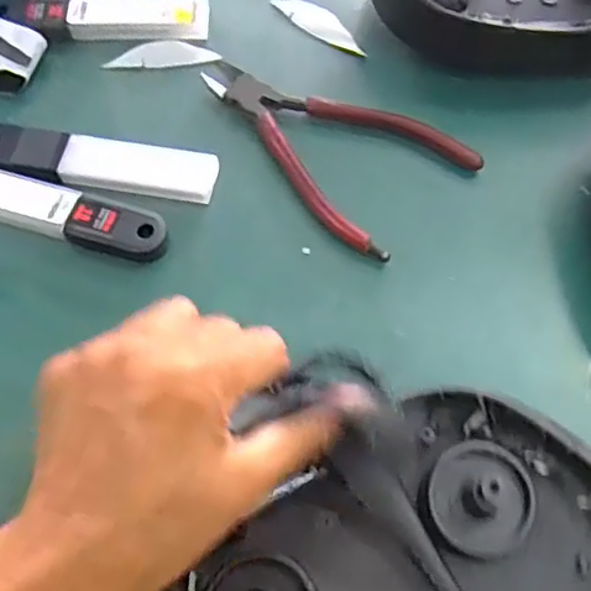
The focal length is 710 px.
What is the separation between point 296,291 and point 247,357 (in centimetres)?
12.0

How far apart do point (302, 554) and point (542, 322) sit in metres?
0.169

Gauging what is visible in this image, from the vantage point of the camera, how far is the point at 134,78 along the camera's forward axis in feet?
1.391

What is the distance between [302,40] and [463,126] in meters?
0.113

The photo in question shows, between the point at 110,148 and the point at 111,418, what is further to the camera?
the point at 110,148

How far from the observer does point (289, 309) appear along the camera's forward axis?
1.179 feet

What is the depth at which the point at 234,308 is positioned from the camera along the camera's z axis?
35.8 centimetres

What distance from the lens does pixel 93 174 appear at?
384 millimetres

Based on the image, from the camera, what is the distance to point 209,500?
9.07 inches

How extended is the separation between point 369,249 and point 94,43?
0.215 m

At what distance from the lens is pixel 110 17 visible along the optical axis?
432 mm

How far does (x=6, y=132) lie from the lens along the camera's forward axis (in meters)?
0.400

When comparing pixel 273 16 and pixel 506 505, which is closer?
pixel 506 505

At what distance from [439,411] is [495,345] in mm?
76

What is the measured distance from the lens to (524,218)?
0.375m

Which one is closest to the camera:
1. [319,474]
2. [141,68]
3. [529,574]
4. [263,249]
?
[529,574]

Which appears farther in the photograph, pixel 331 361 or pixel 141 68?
pixel 141 68

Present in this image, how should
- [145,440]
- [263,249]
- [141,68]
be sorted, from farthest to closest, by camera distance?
[141,68], [263,249], [145,440]

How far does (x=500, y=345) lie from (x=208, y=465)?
0.177 meters

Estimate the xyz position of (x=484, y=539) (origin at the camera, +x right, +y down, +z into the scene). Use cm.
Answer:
(7.0, 9.0, 26.0)

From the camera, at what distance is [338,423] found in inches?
10.29

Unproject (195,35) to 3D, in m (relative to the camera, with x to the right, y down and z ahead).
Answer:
(-0.060, -0.157, 0.436)

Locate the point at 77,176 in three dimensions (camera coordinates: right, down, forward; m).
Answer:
(-0.114, -0.063, 0.386)
